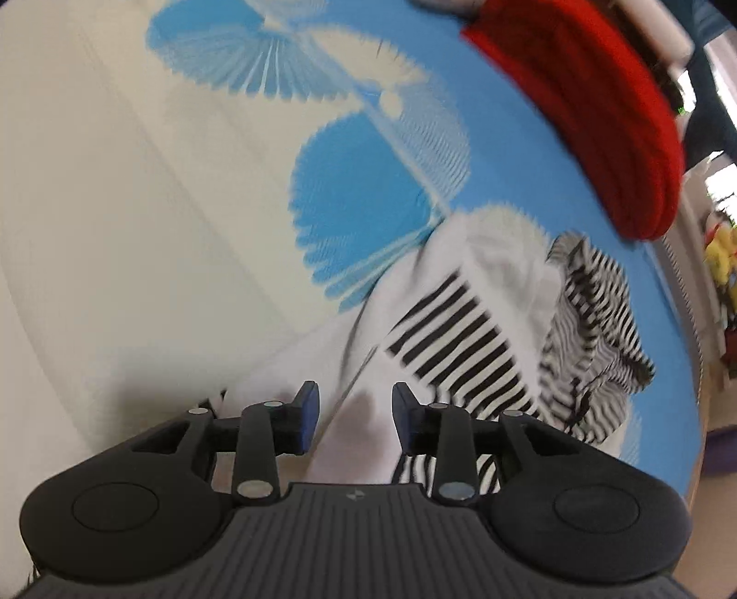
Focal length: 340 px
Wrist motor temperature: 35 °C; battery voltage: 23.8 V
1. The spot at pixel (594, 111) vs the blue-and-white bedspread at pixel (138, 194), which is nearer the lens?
the blue-and-white bedspread
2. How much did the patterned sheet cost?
I can't tell its price from a photo.
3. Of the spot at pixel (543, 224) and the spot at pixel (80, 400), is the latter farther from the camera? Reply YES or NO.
NO
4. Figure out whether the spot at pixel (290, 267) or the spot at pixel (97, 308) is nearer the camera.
the spot at pixel (97, 308)
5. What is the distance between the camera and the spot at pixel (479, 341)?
26.7 cm
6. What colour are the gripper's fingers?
Black.
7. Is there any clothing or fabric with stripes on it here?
Yes, there is.
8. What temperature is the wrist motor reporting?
35 °C.
